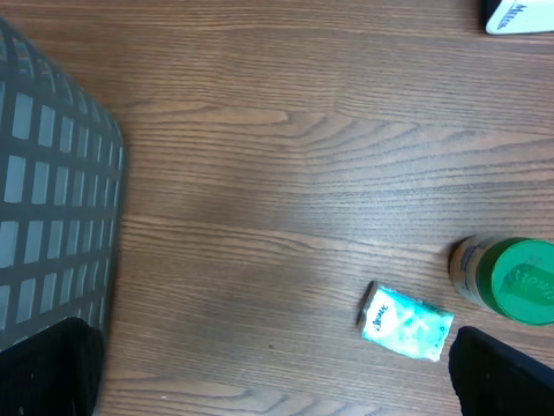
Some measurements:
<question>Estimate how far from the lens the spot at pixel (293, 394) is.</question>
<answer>37.6cm</answer>
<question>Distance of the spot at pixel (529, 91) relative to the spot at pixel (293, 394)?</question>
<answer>38.2cm</answer>
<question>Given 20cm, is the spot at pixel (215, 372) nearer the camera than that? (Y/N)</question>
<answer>N</answer>
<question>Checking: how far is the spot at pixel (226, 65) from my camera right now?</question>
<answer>39.3cm</answer>
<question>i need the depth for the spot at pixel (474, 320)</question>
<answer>36.6cm</answer>
